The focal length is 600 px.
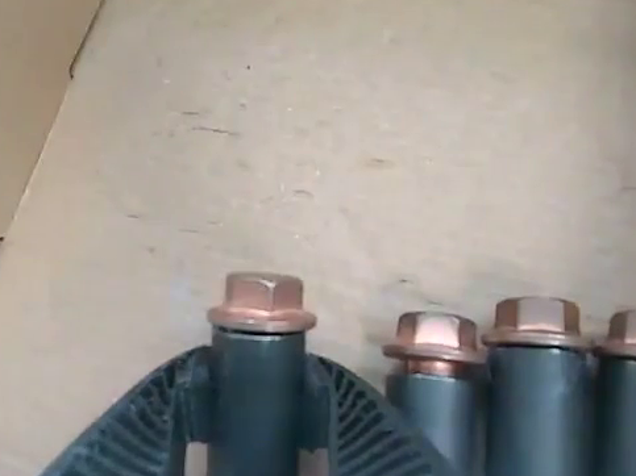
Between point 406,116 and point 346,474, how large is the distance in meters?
0.102

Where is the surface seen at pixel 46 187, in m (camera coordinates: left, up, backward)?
(0.082, 0.015, -0.181)

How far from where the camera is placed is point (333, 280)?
6.05 inches

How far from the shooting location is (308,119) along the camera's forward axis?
0.556ft

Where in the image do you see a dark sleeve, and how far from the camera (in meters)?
[254,437], 0.112 meters

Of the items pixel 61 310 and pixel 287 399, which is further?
pixel 61 310

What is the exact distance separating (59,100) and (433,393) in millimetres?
146

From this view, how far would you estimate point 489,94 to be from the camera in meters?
0.161

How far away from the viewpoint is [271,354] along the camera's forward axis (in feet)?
0.370

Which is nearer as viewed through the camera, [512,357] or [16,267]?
[512,357]

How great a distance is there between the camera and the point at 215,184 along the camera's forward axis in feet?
0.555

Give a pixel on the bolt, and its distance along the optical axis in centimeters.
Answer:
(262, 303), 11.5 centimeters

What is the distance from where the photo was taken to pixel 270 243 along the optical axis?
160 mm

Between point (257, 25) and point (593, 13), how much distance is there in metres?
0.094

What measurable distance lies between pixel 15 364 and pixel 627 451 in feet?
0.491

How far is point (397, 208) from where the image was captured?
6.16 inches

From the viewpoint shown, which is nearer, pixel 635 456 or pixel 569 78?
pixel 635 456

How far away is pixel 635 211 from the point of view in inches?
5.69

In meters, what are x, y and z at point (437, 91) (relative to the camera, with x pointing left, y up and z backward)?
(-0.032, 0.040, -0.164)
